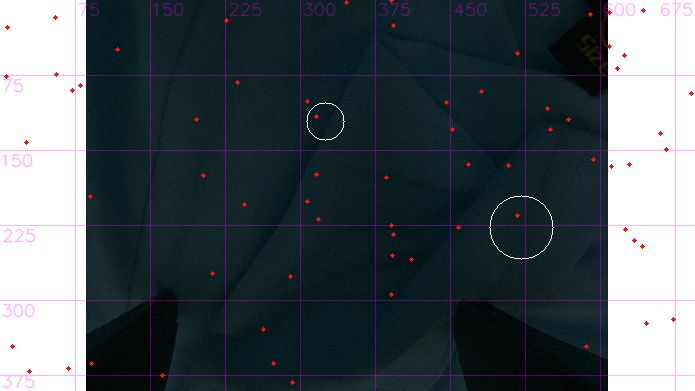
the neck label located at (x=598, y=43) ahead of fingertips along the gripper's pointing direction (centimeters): 2
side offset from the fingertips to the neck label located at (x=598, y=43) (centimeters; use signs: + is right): 7
